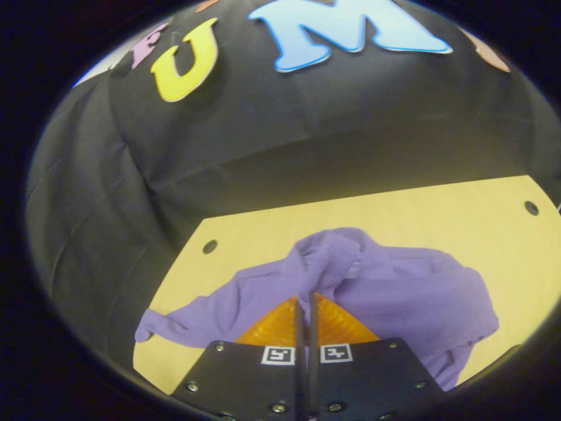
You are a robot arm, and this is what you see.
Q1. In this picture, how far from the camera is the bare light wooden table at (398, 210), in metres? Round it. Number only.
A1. 0.33

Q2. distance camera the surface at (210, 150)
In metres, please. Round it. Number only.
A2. 0.48

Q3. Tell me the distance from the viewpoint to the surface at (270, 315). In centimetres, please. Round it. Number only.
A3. 10

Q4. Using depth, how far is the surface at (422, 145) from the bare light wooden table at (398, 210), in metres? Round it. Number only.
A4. 0.20

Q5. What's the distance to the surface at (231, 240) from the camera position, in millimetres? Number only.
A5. 509

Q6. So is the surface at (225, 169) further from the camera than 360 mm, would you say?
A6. yes

